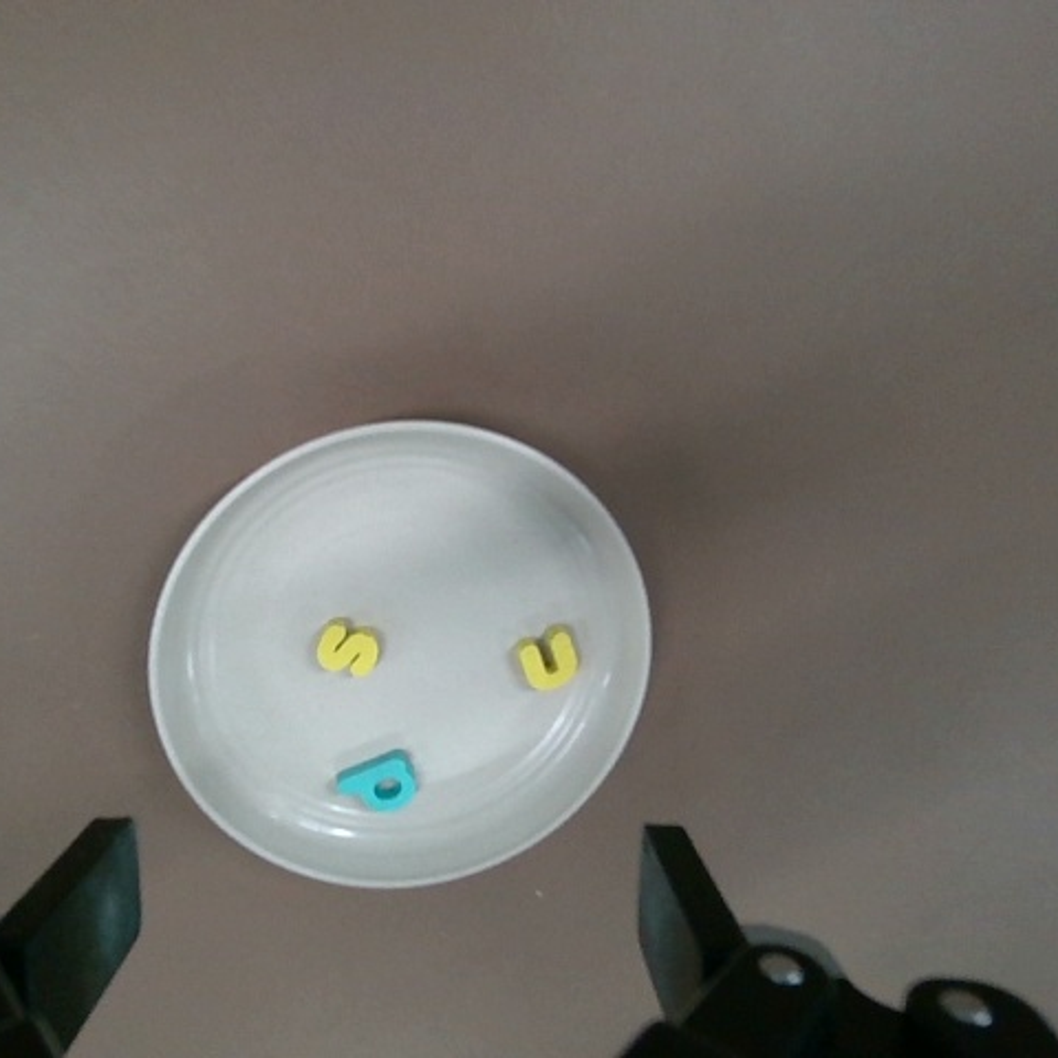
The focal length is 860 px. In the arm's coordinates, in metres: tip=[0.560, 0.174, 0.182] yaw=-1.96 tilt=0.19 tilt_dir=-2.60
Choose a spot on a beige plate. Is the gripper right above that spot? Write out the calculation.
Beige plate: pixel (402, 653)
Where the gripper would land: (350, 577)
Error right in the picture ≈ 0.021 m
Error up in the picture ≈ -0.035 m
Picture right, in the arm's axes = (cos(yaw), sin(yaw)) = (cos(-1.96), sin(-1.96)) = (-0.379, -0.925)
Picture up, in the arm's axes = (-sin(yaw), cos(yaw)) = (0.925, -0.379)
Move = error right · picture right + error up · picture up = 0.021 · (-0.379, -0.925) + (-0.035) · (0.925, -0.379) = (-0.040, -0.006) m
New position = tip + move = (0.560, 0.174) + (-0.040, -0.006) = (0.520, 0.168) m
Distance to move = √((-0.040)² + (-0.006)²) = 0.040 m
Lined up (within 0.02 m)? 0.040 ≥ 0.02, so no
